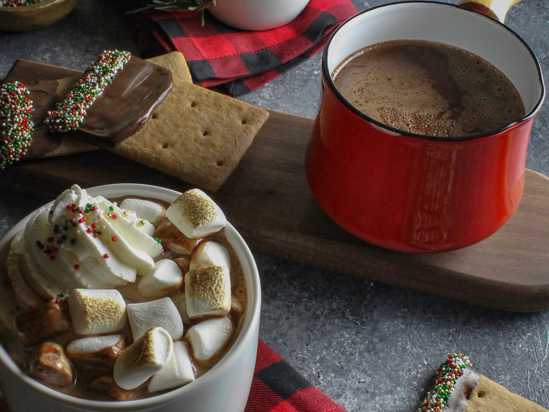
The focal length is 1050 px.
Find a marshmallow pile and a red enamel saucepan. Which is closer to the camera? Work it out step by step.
Marshmallow pile: at (130, 312), depth ≈ 37.3 cm
Red enamel saucepan: at (415, 164), depth ≈ 44.9 cm
Comparison: 37.3 < 44.9
Closer to the camera: marshmallow pile
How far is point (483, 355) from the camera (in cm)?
49.0
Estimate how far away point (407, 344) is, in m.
0.494
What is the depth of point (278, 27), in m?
0.642
